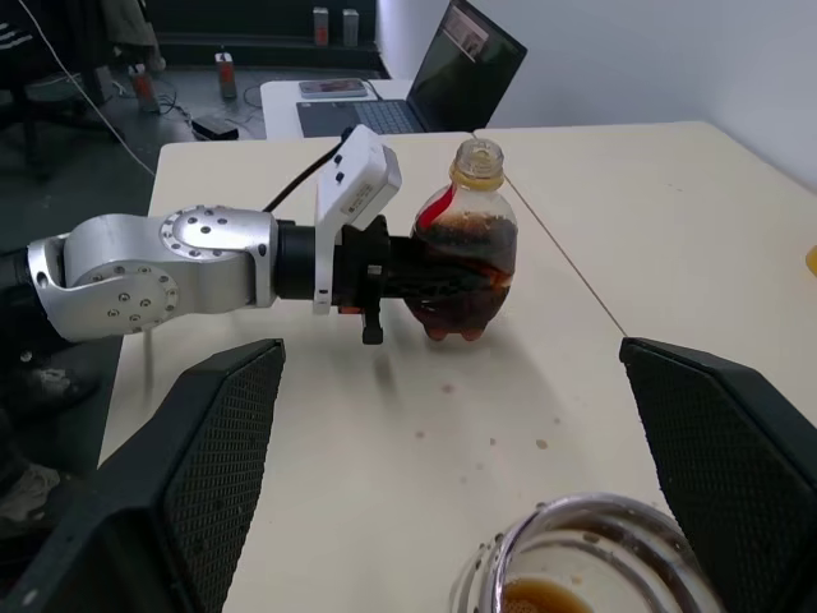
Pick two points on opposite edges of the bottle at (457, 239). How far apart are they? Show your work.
True span: about 6.4 cm
Endpoints: (411, 236), (515, 244)
Span in pixels = sqrt((515 - 411)^2 + (244 - 236)^2) = 104 px
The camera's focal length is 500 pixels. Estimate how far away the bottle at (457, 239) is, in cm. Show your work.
Depth = focal length * true span / span in pixels = 500 * 6.4 / 104 = 30.8 cm
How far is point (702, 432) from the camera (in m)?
0.076
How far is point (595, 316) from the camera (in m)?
0.412
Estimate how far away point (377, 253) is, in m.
0.291
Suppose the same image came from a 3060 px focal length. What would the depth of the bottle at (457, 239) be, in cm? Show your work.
Depth = focal length * true span / span in pixels = 3060 * 6.4 / 104 = 188.3 cm
